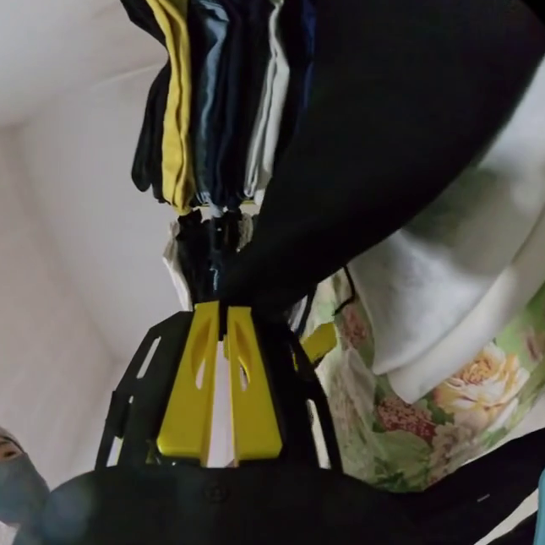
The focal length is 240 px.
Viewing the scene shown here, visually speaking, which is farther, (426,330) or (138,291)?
(138,291)

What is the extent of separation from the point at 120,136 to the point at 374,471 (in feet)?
5.656

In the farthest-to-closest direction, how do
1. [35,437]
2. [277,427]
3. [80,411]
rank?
[80,411] → [35,437] → [277,427]

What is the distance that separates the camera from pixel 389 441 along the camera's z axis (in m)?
0.215

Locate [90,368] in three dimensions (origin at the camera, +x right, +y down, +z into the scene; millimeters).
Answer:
(-1743, 907, 1720)

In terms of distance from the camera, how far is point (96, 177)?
1199 mm

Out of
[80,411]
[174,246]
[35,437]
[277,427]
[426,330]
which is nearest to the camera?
[277,427]

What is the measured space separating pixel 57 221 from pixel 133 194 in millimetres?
737

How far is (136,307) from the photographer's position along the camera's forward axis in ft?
5.767

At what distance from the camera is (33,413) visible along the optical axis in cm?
93.9

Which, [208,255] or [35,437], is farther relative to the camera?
[35,437]

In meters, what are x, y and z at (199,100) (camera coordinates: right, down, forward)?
(-0.067, -0.185, 0.211)

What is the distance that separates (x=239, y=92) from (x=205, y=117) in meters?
0.046

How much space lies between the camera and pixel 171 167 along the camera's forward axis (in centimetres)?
27.3

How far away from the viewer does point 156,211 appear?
1365mm

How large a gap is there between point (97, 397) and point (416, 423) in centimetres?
267.9

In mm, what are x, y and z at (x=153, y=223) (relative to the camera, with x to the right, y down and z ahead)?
(-759, -337, 1404)

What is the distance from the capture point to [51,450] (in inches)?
38.65

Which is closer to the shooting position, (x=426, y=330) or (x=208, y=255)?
(x=426, y=330)

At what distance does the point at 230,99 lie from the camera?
0.214 meters

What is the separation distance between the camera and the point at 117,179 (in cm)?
123.3

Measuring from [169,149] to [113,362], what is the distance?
2.683 meters

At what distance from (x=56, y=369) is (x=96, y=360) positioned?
55.5cm
